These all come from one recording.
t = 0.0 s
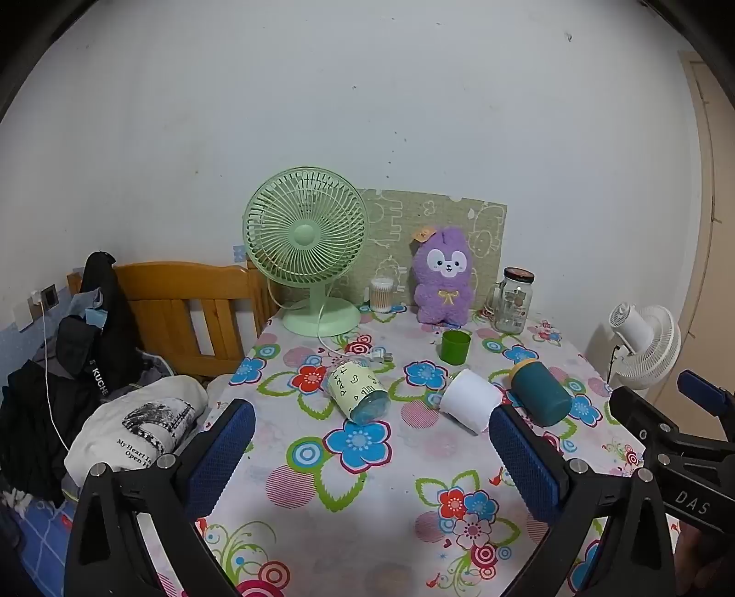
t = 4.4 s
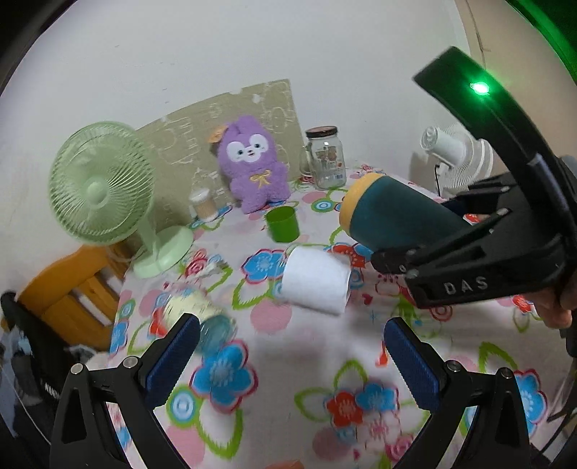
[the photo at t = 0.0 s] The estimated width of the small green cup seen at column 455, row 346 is 5.1cm.
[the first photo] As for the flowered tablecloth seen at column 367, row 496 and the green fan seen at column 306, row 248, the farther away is the green fan.
